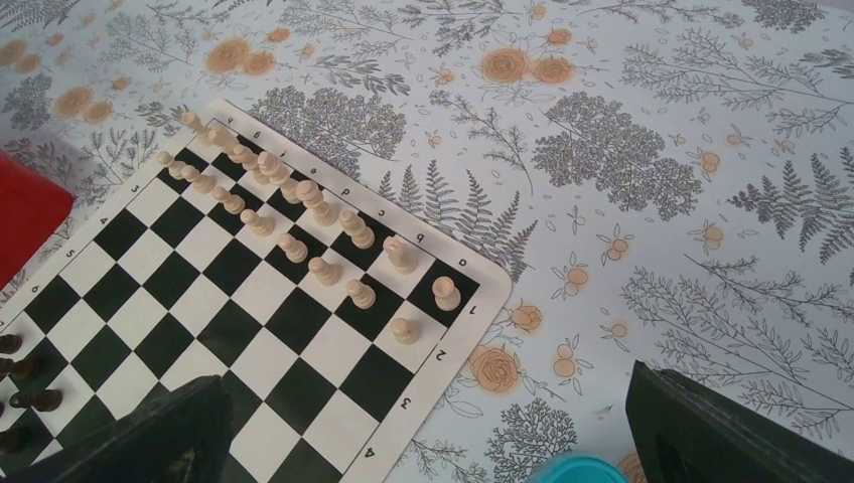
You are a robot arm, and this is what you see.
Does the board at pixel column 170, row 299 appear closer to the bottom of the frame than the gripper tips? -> No.
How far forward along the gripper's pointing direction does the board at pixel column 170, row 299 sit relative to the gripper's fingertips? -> 8.1 inches.
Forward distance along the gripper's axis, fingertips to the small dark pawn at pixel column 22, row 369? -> 6.7 inches.
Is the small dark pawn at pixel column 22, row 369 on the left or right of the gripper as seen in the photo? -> Left.
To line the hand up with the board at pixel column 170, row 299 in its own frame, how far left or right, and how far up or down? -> Left: 8.2 inches, down: 4.3 inches.
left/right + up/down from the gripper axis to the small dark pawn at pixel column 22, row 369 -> Left: 12.2 inches, down: 5.9 inches.
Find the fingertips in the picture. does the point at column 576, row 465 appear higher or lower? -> Lower.
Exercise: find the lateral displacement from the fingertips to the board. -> Left: 8.2 inches.
